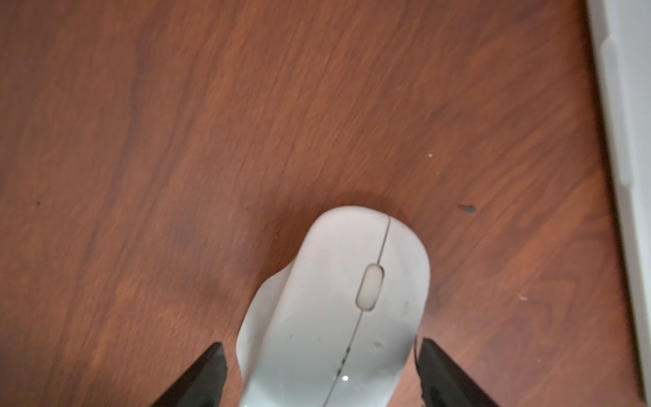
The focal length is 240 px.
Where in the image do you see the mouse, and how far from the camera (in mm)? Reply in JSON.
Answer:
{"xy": [340, 306], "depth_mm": 84}

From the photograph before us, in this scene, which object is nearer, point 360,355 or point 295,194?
point 360,355

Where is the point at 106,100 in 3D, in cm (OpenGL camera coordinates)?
(-8.8, 3.9, -9.8)

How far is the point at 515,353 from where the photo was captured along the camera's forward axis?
120 mm

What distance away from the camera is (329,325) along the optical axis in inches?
3.27

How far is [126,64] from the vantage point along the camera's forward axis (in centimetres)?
9.6

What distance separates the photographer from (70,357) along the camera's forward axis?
119 millimetres

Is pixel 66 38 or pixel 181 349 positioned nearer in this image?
pixel 66 38

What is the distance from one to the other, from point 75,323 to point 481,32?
0.21 meters

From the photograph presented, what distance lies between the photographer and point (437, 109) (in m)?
0.10

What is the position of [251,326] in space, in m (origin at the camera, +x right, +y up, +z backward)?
(-0.031, -0.048, -0.101)

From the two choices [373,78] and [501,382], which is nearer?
[373,78]

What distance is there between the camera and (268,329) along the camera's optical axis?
0.278 ft

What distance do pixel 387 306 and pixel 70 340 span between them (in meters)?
0.15

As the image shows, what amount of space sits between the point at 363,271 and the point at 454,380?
0.128 feet

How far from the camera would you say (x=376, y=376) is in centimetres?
8.3

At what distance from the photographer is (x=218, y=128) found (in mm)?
100

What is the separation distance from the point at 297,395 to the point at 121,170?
10.9 centimetres
